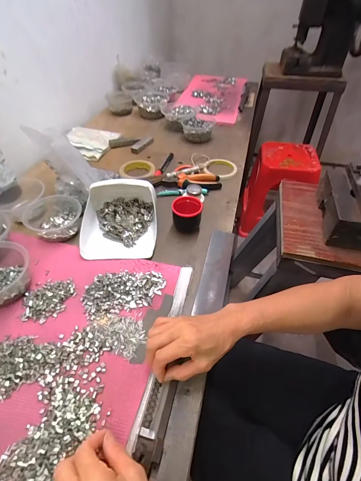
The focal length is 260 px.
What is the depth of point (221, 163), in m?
0.74
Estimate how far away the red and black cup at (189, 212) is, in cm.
56.9
